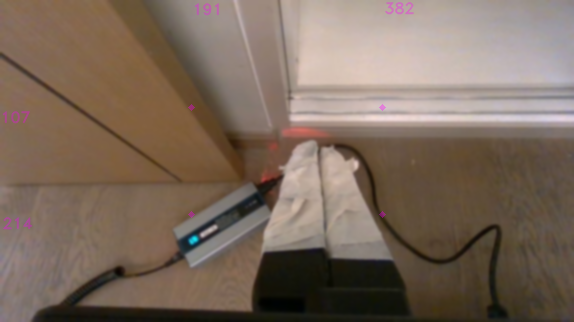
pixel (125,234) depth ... 0.74 meters
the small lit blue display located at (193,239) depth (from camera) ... 0.67 meters
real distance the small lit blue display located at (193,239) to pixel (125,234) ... 0.21 meters
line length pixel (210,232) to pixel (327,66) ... 0.51 meters
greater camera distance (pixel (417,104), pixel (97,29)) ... pixel (417,104)
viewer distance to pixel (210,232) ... 0.67 meters
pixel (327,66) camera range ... 0.77 meters
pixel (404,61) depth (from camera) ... 0.77 meters
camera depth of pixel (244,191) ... 0.70 meters
